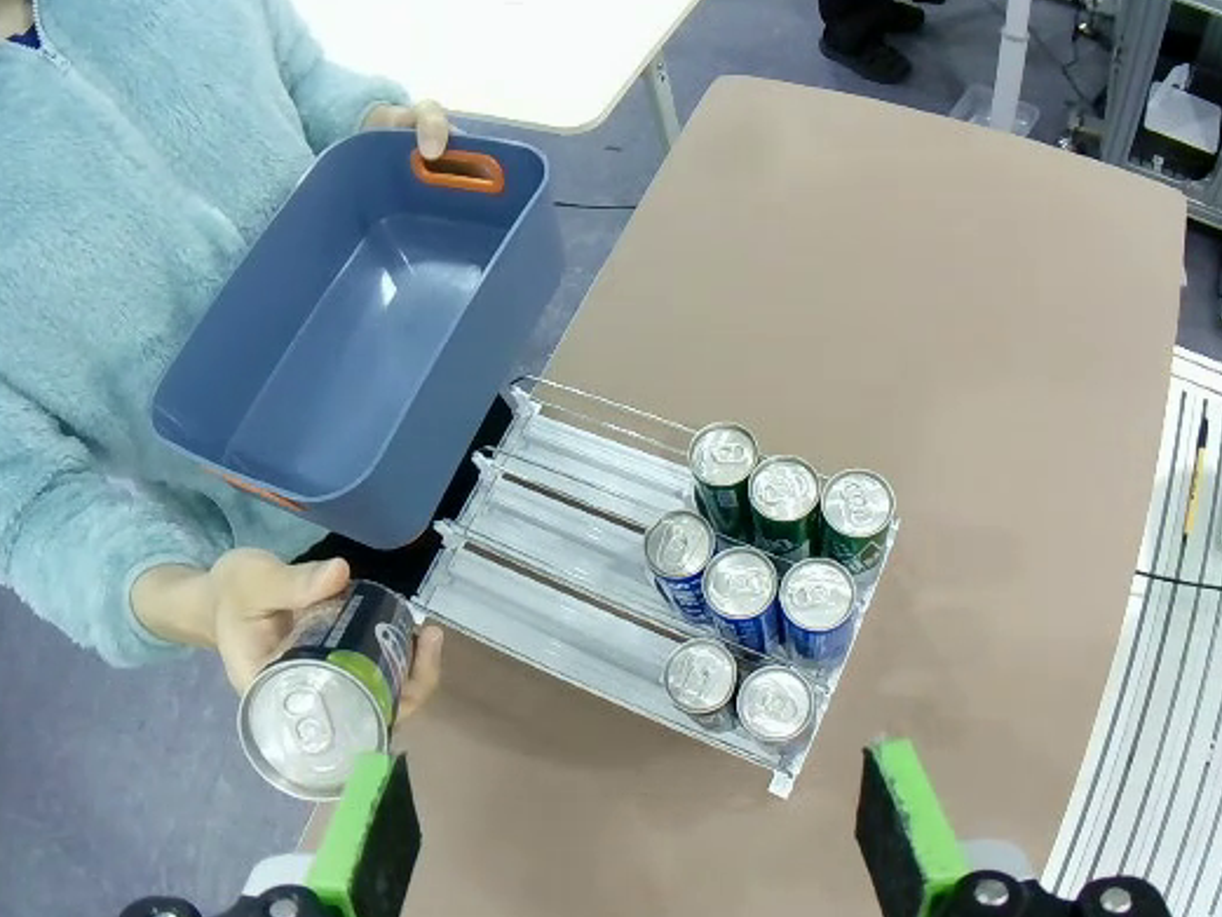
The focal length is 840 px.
Operator: After turning this image 90 degrees to the right, is the blue bin seen at (341, 374) in the top or bottom half? Answer in JSON.
Robot: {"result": "top"}
Operator: If someone looks at a mirrored copy of this photo, which side, left or right, should they search for the blue bin seen at (341, 374)? Answer in JSON.
Robot: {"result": "right"}
